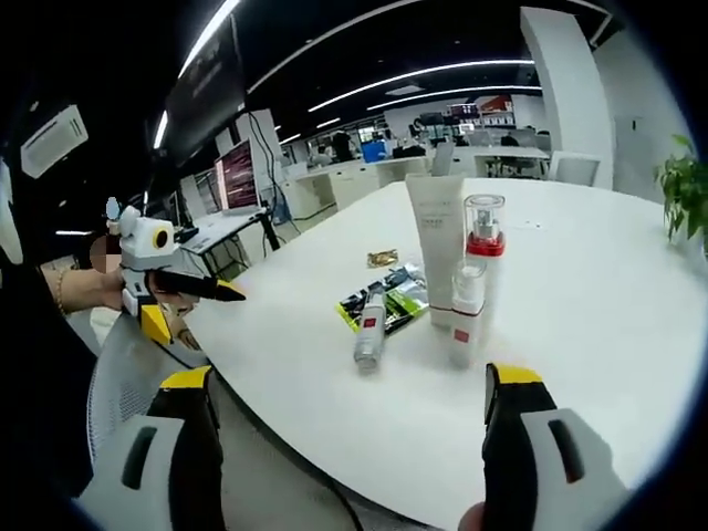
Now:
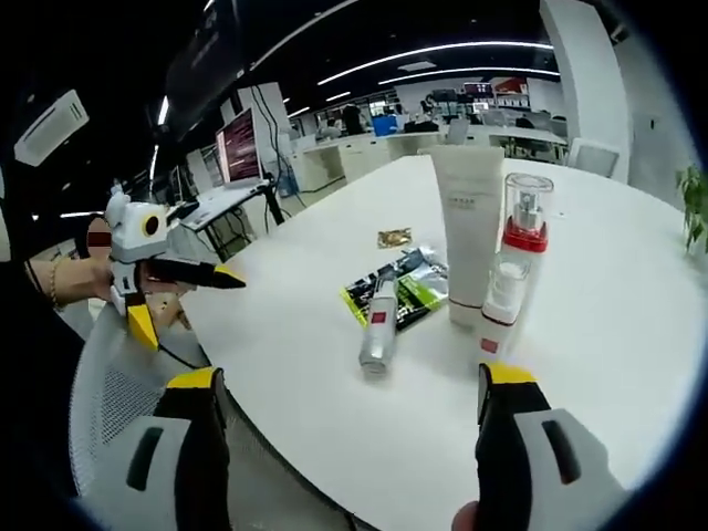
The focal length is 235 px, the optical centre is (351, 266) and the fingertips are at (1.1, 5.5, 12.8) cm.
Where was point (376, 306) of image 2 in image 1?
[367, 314]
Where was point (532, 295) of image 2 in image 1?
[496, 292]
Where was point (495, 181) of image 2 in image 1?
[457, 203]
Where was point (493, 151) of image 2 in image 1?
[455, 179]
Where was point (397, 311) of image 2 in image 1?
[386, 319]
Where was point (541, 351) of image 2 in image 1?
[514, 343]
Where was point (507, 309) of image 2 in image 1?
[469, 302]
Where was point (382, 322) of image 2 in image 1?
[373, 327]
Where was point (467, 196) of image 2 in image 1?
[436, 217]
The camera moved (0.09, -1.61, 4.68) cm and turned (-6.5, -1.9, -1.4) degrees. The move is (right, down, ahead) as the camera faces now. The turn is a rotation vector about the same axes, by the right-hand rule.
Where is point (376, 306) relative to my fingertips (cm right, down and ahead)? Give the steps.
Match in image 1: (367, 314)
Lens distortion: small
Corrected for the turn = (367, 314) rotated by (6.5, 1.9, 1.4) degrees = (374, 287)
Shift in y = 287 - 306 = -19 px
Pixels from centre = 287 - 266 = 21 px
Depth = (focal length · move down - pixels from centre · move ahead) / shift = (235 · (-1.61) - 21 · 4.68) / (-19) = (-378.35 - 98.28) / (-19) = -476.63 / (-19) = 25.1 cm
Right of the camera ≈ 2.8 cm
Down from the camera ≈ 4.4 cm
From the fingertips = (right, down, depth) - fingertips = (2.8, 4.4, 25.1) - (1.1, 5.5, 12.8) = (1.7, -1.1, 12.3) cm
Would closing now pinch that exact spot? no
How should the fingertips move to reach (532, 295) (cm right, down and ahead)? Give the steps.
Match in image 1: (496, 292)
Lens distortion: too large to triangulate
Estimated depth ≈ 15.2 cm
Right of the camera ≈ 15.2 cm
Down from the camera ≈ 2.5 cm
From the fingertips = (right, down, depth) - fingertips = (15.2, 2.5, 15.2) - (1.1, 5.5, 12.8) = (14.1, -3.0, 2.4) cm
Would closing now pinch that exact spot? no
